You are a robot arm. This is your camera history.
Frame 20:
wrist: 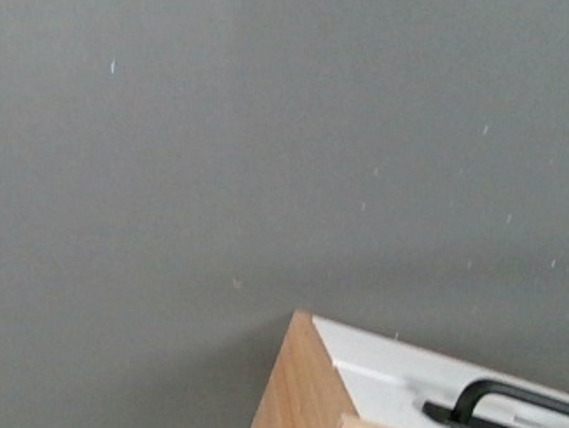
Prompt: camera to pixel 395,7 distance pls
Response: 0.556 m.

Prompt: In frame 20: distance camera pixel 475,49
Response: 0.569 m.

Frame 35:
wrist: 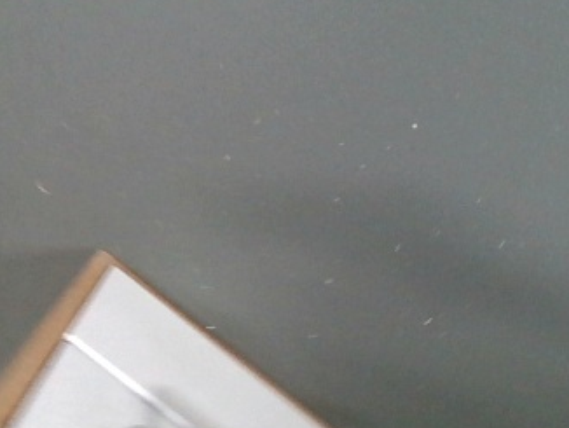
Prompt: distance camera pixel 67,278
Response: 0.454 m.

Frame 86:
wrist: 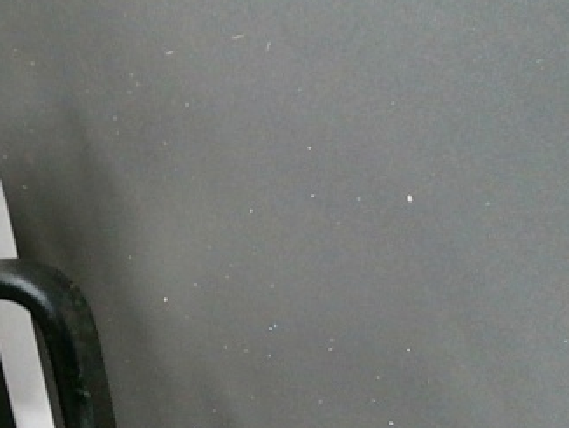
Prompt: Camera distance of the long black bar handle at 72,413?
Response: 0.142 m.

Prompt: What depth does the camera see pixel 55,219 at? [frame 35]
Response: 0.441 m.

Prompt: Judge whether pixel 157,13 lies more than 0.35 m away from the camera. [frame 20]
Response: Yep.

